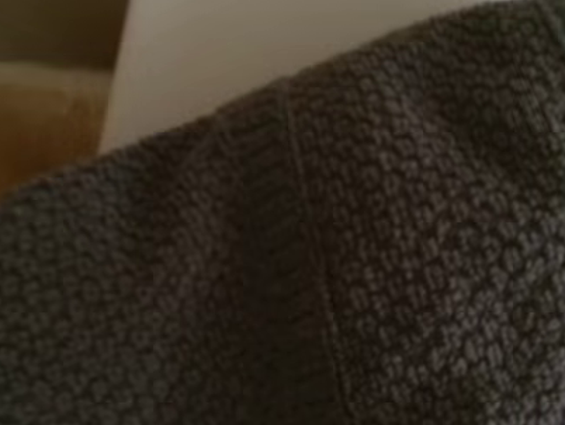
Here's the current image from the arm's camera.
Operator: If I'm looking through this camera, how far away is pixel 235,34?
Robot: The depth is 0.276 m.
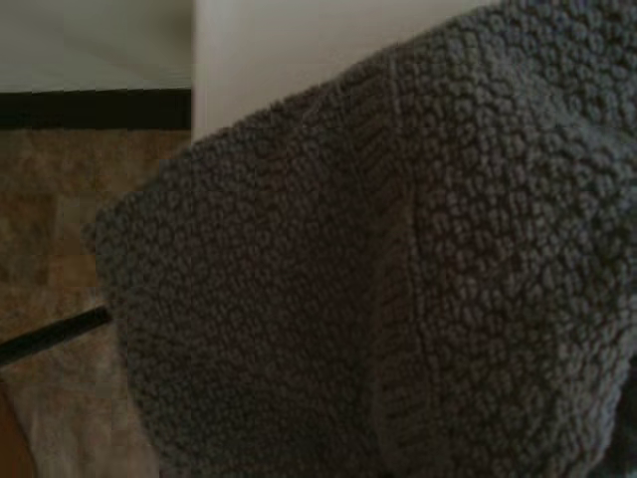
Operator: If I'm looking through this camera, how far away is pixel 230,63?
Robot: The depth is 0.236 m.
